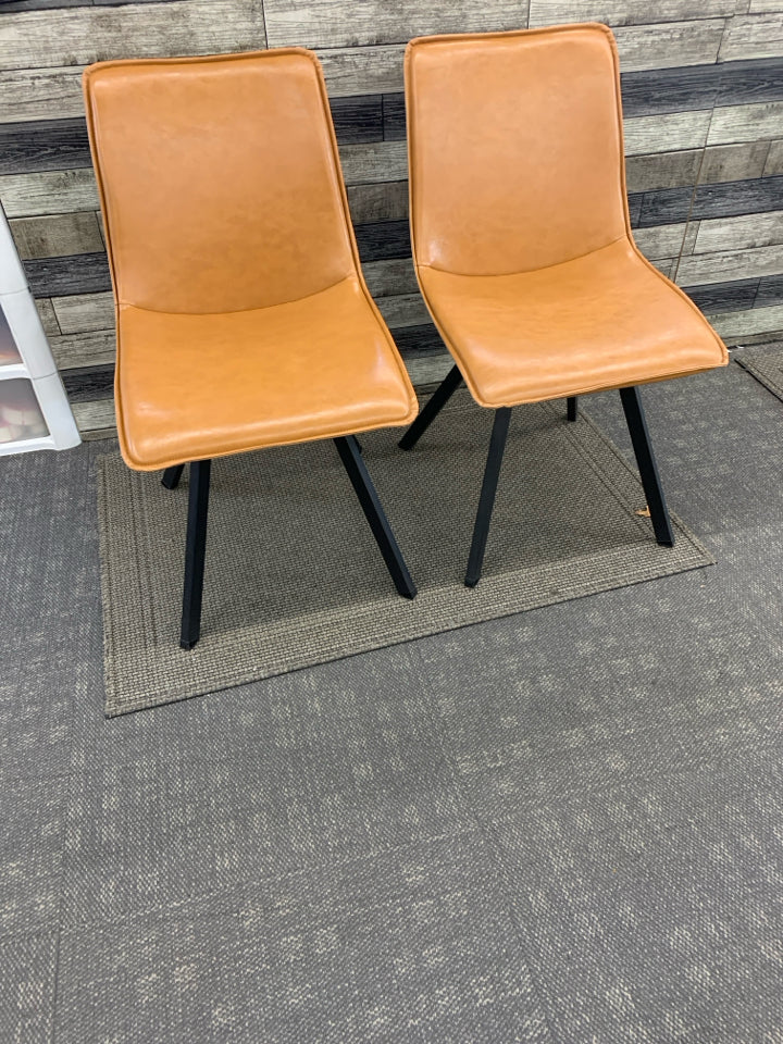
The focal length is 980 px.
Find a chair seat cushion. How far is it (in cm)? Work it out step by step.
Location: (569, 327)
Endpoints: (438, 325), (710, 327)
Size in the image = √((710 − 438)² + (327 − 325)²) = 272 px
Real size ≈ 41.8 cm
Distance from the camera = focal length × real size / size in the image = 980 × 41.8 / 272 = 150.6 cm
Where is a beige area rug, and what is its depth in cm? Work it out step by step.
Location: (337, 564)
Endpoints: (107, 599), (642, 495)
Size in the image = √((642 − 107)² + (599 − 495)²) = 545 px
Real size ≈ 96.6 cm
Distance from the camera = focal length × real size / size in the image = 980 × 96.6 / 545 = 173.7 cm
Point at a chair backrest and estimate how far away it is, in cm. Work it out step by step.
Location: (219, 181)
Endpoints: (129, 61), (303, 296)
Size in the image = √((303 − 129)² + (296 − 61)²) = 292 px
Real size ≈ 45.9 cm
Distance from the camera = focal length × real size / size in the image = 980 × 45.9 / 292 = 154.0 cm
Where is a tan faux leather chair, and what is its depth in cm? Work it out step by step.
Location: (236, 278)
Endpoints: (193, 61), (406, 596)
Size in the image = √((406 − 193)² + (596 − 61)²) = 576 px
Real size ≈ 89.1 cm
Distance from the camera = focal length × real size / size in the image = 980 × 89.1 / 576 = 151.6 cm
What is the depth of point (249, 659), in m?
1.562
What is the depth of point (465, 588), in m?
1.667
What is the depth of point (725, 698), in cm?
149.0
